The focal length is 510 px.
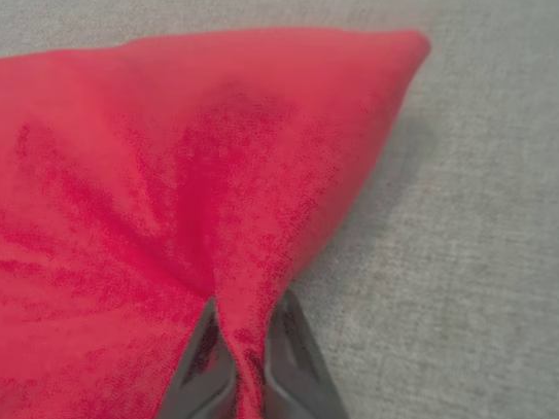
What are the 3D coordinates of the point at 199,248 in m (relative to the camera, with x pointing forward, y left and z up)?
(0.097, 0.016, -0.008)

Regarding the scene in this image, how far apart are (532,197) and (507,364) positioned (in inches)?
1.37

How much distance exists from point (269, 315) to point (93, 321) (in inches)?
1.34

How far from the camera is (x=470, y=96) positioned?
122mm

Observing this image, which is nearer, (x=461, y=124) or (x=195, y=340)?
(x=195, y=340)

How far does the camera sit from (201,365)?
0.261ft

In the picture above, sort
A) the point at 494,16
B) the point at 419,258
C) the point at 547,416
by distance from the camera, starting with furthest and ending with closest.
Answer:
1. the point at 494,16
2. the point at 419,258
3. the point at 547,416

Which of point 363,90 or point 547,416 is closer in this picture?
point 547,416

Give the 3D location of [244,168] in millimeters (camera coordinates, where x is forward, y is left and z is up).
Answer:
(96, 7, 8)

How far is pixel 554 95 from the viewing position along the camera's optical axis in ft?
0.38

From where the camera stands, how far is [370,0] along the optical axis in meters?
0.16

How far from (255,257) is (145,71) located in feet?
0.17

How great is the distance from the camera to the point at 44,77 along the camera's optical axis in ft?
0.43

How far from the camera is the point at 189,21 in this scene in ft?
0.58

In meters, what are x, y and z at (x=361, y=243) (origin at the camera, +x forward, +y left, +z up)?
(0.103, -0.016, -0.007)

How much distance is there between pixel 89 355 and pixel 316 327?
4.2cm

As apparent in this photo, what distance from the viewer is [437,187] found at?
0.351 ft

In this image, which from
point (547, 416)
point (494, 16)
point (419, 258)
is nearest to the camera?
point (547, 416)

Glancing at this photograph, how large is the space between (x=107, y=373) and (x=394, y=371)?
0.05 metres

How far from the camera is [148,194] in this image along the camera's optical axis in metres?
0.10

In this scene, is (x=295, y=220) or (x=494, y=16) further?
(x=494, y=16)

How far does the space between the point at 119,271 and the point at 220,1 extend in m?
0.12

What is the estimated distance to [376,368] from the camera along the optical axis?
0.09 meters
